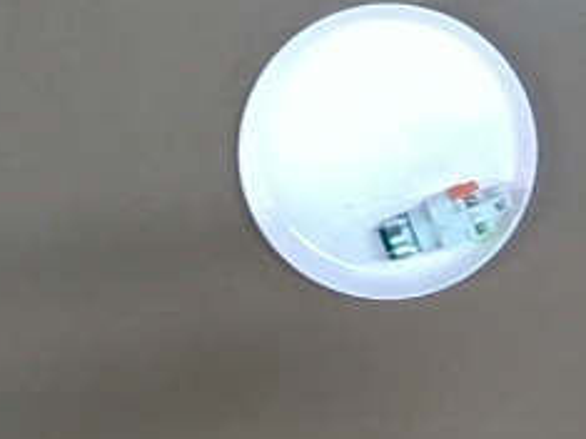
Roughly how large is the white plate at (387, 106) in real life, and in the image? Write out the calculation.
True size ≈ 18.6 cm
Opposite edges: (240, 152), (537, 152)
Size in pixels = 537 − 240 = 297 px
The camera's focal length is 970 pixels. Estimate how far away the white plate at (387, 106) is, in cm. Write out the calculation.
Distance = focal length × true size / size in pixels = 970 × 18.6 / 297 = 60.7 cm
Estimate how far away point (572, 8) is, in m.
0.60
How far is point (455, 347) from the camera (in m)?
0.64
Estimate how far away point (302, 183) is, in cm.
61.7
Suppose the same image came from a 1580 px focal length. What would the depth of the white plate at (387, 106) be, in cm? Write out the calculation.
Distance = focal length × true size / size in pixels = 1580 × 18.6 / 297 = 98.9 cm
